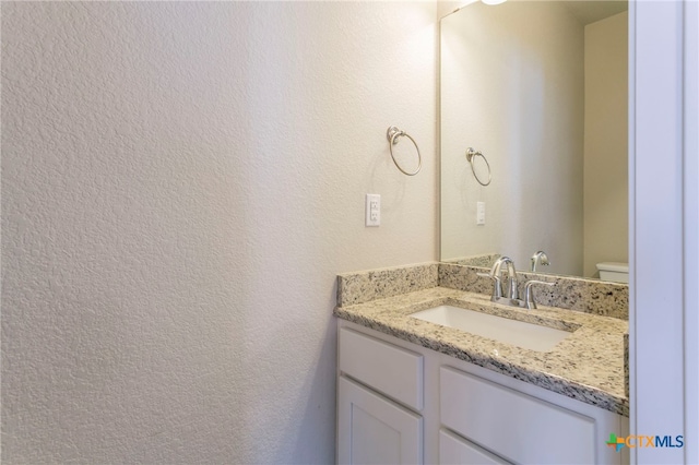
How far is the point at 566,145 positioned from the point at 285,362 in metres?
1.21

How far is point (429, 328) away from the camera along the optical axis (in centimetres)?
88

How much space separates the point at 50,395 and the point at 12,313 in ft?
0.60

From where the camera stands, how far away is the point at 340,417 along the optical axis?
1.07 meters

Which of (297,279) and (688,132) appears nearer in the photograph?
(688,132)

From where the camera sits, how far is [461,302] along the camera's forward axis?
1194mm

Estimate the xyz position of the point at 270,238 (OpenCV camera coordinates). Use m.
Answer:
(-0.23, 0.02, 0.95)

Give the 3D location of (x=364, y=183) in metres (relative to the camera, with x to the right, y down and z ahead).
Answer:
(0.05, -0.17, 1.15)

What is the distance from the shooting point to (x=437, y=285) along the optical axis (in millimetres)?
1406

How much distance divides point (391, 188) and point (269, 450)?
36.8 inches

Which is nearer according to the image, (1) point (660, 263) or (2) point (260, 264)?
(1) point (660, 263)

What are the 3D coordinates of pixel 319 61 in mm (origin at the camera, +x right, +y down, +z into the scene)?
(-95, -540, 1043)

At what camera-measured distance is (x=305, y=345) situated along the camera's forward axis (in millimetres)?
1028

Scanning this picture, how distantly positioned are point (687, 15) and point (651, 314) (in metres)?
0.39

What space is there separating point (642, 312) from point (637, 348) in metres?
0.05

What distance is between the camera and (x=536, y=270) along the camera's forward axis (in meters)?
1.18

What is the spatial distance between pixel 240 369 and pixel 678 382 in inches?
35.0

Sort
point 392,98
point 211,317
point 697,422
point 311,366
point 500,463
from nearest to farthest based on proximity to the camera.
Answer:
point 697,422, point 500,463, point 211,317, point 311,366, point 392,98

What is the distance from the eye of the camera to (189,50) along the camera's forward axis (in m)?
0.82

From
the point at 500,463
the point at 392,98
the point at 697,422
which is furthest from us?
the point at 392,98

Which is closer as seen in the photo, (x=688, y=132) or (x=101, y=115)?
(x=688, y=132)

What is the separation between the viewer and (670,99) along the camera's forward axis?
0.43m

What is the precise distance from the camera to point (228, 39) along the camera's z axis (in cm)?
88
